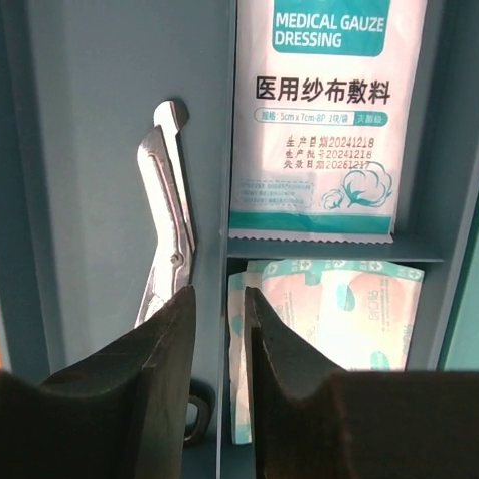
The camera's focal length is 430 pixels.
To center the gripper on the gauze dressing packet @ x=327, y=50, go left or right?
=> Hmm, right.
how much further forward from the gripper tips to the gauze dressing packet @ x=327, y=50
=> Roughly 5.1 cm ahead of the tips.
